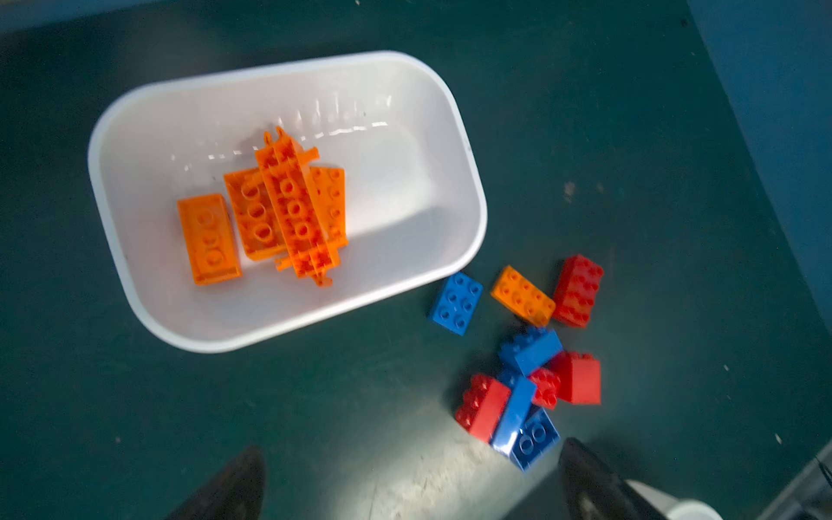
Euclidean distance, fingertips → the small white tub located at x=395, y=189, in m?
Roughly 0.225 metres.

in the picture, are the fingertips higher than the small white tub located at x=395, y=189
No.

